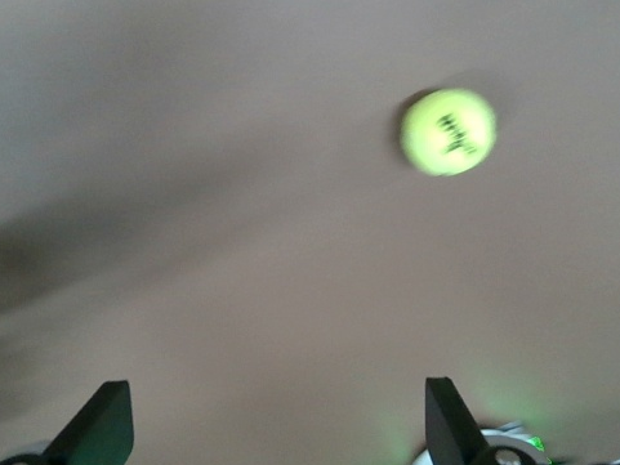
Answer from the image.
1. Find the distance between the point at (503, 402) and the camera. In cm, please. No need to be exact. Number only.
65
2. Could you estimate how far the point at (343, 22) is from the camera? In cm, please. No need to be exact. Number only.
37
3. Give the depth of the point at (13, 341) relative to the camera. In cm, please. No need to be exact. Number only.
48
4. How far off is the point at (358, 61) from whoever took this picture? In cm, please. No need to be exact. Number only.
39
